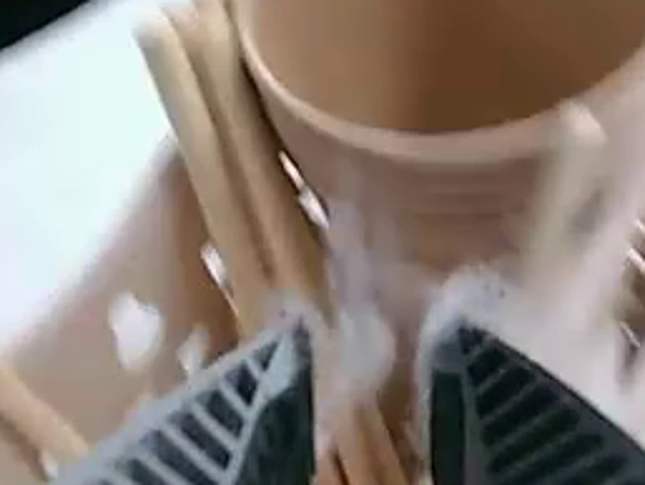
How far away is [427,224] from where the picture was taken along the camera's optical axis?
0.587 feet

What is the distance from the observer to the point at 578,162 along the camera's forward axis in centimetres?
16.2

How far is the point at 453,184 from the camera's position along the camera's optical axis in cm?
17.0

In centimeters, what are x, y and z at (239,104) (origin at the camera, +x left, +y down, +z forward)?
(1.4, -2.2, 18.5)

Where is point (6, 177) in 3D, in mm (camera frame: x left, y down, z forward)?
(109, -23, 398)

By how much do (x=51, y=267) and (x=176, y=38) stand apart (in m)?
0.21

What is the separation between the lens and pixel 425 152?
0.17m

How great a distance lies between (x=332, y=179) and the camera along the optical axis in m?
0.18

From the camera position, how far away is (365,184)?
17.6 centimetres

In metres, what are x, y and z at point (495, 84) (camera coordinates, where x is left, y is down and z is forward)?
(-0.035, -0.032, 0.229)

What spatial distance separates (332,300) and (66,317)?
0.149 feet

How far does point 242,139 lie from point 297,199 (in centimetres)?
1.6

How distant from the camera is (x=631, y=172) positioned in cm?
18.2

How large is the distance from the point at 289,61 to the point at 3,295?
0.694 feet

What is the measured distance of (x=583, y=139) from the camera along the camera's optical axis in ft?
0.53

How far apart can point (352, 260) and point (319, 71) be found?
0.04 m

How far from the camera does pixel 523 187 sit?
169 mm
